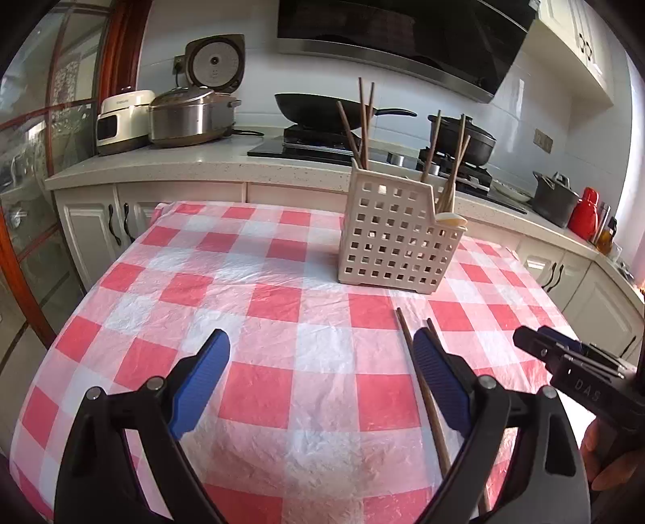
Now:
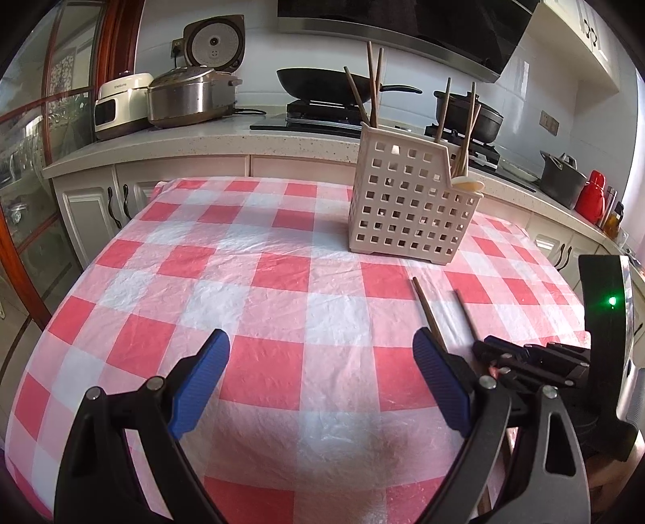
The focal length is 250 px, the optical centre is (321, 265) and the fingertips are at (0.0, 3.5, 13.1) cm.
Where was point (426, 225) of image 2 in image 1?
[411, 259]
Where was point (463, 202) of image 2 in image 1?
[447, 236]
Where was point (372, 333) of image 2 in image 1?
[355, 362]
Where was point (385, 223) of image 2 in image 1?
[371, 257]
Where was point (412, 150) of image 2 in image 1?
[397, 189]
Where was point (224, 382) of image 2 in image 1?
[222, 402]
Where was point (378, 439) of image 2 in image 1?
[357, 455]
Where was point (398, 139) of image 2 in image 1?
[385, 179]
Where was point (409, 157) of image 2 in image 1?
[395, 196]
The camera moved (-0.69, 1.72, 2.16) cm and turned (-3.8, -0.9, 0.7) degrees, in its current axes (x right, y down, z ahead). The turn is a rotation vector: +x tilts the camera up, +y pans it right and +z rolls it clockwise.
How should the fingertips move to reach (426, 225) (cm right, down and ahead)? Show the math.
Same point in image 1: (411, 259)
Lens distortion: too large to triangulate
Estimated depth ~ 26.8 cm
Right of the camera ~ 12.1 cm
Down from the camera ~ -4.6 cm
From the fingertips = (right, down, depth) - fingertips = (12.1, -4.6, 26.8) - (0.0, 3.5, 13.1) = (12.1, -8.1, 13.7) cm
Between the fingers? no
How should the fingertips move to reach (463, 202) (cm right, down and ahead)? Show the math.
Same point in image 1: (447, 236)
Lens distortion: too large to triangulate
Estimated depth ~ 24.3 cm
Right of the camera ~ 16.0 cm
Down from the camera ~ -7.1 cm
From the fingertips = (right, down, depth) - fingertips = (16.0, -7.1, 24.3) - (0.0, 3.5, 13.1) = (16.0, -10.6, 11.2) cm
Between the fingers? no
